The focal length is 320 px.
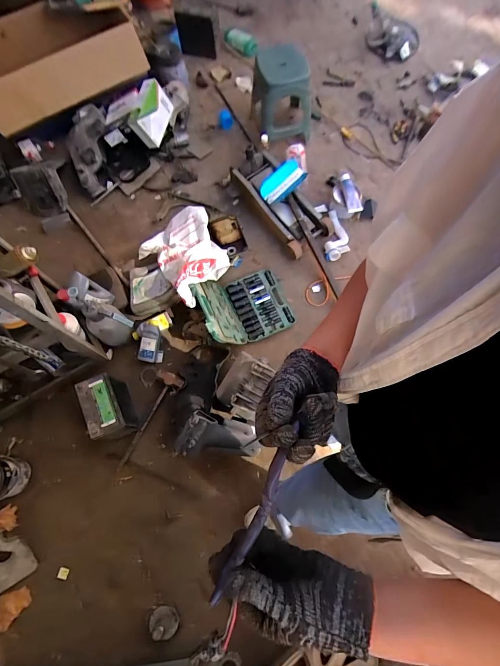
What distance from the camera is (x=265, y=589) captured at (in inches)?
10.89

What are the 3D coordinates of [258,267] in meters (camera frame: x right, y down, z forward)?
(0.047, -0.317, 1.648)

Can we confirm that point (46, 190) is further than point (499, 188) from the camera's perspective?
Yes

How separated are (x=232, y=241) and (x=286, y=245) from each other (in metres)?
0.265

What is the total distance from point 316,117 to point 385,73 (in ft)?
1.944

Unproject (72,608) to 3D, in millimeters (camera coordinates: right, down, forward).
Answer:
(-669, 1046, 1165)

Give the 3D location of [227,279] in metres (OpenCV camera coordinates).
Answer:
(-0.105, -0.251, 1.618)

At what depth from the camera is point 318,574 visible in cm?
29.3

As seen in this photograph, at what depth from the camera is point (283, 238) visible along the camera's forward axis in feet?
5.405

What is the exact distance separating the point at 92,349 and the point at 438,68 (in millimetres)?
2616

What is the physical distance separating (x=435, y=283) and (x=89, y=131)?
2114 millimetres

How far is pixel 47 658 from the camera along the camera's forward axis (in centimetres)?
109.8

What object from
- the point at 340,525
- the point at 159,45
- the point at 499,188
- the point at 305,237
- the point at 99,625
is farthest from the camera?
the point at 159,45

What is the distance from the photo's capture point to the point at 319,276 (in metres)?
1.604

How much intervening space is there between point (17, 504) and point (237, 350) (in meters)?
1.092

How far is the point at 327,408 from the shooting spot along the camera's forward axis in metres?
0.311

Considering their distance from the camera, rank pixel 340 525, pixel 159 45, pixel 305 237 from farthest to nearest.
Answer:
pixel 159 45
pixel 305 237
pixel 340 525

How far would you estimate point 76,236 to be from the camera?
69.31 inches

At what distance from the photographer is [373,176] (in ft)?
6.072

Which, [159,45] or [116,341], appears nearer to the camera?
[116,341]

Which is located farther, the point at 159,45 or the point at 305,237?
the point at 159,45

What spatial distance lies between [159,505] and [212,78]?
2.576 meters

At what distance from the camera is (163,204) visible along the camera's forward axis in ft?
5.918
